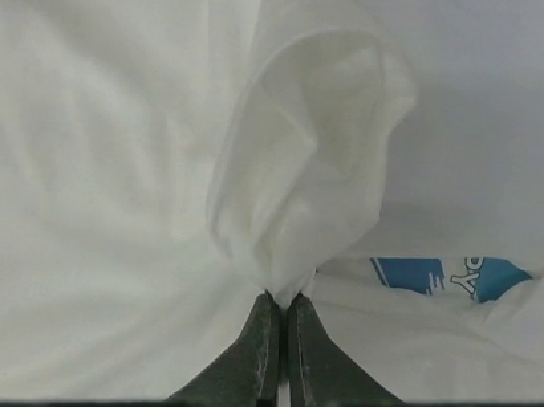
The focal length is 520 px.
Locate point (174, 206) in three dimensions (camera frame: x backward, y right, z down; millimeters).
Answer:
(-199, -37, 1)

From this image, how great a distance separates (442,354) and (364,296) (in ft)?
0.162

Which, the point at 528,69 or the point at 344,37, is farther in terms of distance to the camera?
the point at 528,69

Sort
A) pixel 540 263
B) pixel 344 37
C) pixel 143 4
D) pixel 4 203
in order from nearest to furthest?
1. pixel 344 37
2. pixel 143 4
3. pixel 4 203
4. pixel 540 263

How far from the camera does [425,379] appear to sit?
233 millimetres

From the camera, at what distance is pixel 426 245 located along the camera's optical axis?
210 millimetres

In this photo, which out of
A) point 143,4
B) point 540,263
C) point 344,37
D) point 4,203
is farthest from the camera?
point 540,263

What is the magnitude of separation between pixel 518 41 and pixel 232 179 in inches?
4.58

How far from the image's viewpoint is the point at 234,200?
0.469ft

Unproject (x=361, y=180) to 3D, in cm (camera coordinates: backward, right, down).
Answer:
(-14.2, 2.5, -0.6)

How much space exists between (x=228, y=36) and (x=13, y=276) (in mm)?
125

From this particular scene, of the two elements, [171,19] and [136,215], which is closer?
[171,19]

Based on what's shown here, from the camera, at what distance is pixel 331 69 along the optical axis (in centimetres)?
13.6

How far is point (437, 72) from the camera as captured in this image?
0.185 m

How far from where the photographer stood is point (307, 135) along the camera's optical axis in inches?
5.41

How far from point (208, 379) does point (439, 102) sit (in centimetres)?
14.2

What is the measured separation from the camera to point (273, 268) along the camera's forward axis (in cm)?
14.1

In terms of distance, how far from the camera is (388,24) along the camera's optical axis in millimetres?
177

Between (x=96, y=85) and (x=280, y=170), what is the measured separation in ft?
0.265

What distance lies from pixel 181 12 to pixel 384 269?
124 millimetres

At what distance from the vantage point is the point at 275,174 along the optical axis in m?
0.140

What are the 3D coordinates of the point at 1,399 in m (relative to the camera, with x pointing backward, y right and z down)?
(-0.231, -0.121, 0.088)

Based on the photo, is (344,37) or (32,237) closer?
(344,37)
